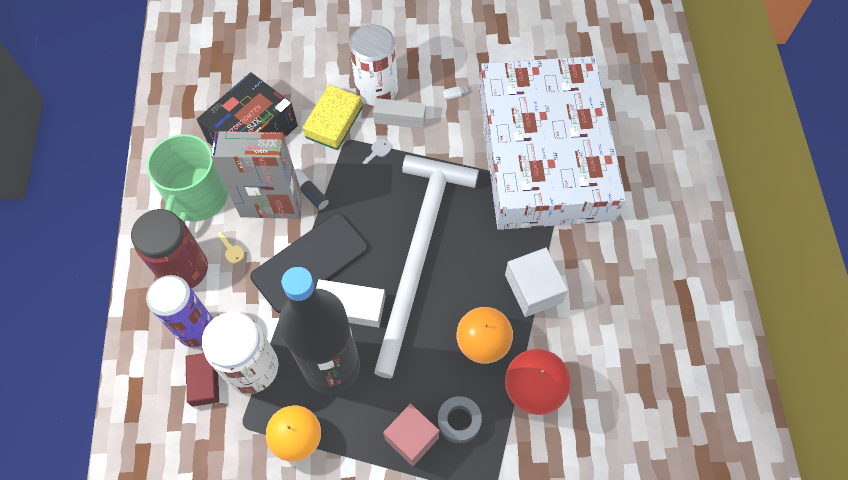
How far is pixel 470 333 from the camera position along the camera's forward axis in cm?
100.4

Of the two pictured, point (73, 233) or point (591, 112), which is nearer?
point (591, 112)

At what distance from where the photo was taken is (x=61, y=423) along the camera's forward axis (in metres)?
1.944

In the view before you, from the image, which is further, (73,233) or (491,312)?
(73,233)

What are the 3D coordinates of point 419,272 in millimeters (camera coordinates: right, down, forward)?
(-6, 45, 1089)

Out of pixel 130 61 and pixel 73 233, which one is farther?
pixel 130 61

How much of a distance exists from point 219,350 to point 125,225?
327 mm

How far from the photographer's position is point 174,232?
1.001 metres

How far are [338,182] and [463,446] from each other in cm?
42.7

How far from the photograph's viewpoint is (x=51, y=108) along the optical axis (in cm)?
234.7

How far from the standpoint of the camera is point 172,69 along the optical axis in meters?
1.266

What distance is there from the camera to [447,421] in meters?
1.001

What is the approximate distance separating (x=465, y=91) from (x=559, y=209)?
0.267 metres

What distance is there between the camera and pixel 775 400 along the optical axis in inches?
40.47

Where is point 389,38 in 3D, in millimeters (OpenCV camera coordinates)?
(-50, -291, 1135)

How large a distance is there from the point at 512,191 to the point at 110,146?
1.596 meters

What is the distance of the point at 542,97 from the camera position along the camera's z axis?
3.797 ft

